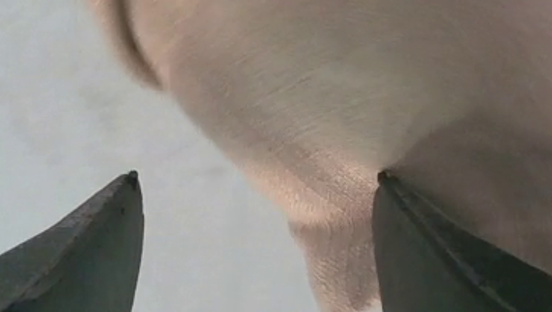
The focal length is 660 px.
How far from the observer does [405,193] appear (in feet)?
0.434

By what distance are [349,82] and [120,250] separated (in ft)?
0.182

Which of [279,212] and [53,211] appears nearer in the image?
[279,212]

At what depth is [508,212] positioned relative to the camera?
125 mm

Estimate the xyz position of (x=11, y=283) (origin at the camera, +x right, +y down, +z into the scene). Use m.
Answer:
(-0.035, 0.017, 0.086)

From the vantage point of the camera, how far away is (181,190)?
0.621 feet

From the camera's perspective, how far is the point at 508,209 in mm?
124

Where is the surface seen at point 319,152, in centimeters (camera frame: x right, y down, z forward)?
(1.0, -0.1, 15.0)

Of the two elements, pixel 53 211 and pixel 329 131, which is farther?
pixel 53 211

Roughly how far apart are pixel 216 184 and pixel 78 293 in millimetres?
88

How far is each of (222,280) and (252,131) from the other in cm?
6.3

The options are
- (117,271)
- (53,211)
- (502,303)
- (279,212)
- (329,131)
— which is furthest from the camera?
(53,211)

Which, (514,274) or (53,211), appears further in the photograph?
(53,211)

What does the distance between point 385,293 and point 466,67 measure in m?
0.050

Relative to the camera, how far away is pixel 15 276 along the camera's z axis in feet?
0.291

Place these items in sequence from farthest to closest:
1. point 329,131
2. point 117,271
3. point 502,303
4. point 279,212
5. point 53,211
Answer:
point 53,211
point 279,212
point 329,131
point 117,271
point 502,303

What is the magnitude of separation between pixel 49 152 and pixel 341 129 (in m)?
0.110

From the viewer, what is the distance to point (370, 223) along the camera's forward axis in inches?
6.13

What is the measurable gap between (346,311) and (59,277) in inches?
4.32

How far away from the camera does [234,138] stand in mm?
166

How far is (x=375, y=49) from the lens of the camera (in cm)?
12.4

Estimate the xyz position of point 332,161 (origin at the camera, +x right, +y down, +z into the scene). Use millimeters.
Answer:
(13, 1, 150)

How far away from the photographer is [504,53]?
0.109 metres
